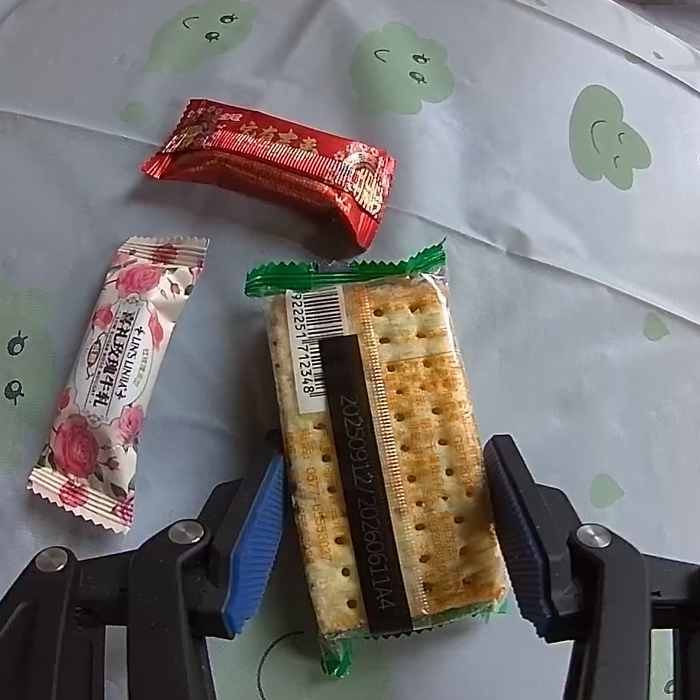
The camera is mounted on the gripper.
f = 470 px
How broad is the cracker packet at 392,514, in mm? 45 millimeters
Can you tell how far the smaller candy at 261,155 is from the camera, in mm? 133 millimeters
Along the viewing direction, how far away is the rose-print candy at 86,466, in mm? 98 millimeters
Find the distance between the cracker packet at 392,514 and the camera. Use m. 0.100 meters
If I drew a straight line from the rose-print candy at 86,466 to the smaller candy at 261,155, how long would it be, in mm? 101 millimeters
